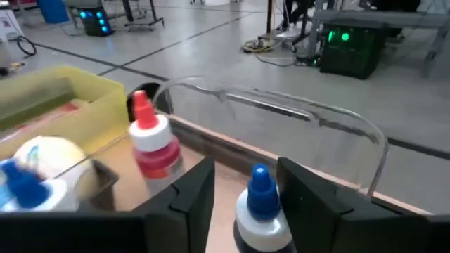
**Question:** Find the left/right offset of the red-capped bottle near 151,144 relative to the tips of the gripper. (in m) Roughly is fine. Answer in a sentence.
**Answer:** The off-center distance of the red-capped bottle near 151,144 from the gripper centerline is 0.06 m to the left.

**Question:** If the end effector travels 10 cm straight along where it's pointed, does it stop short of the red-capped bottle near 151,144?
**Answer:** No

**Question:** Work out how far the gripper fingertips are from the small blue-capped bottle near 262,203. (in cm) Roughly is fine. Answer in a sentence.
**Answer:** The distance from the fingertips to the small blue-capped bottle near 262,203 is 2 cm.

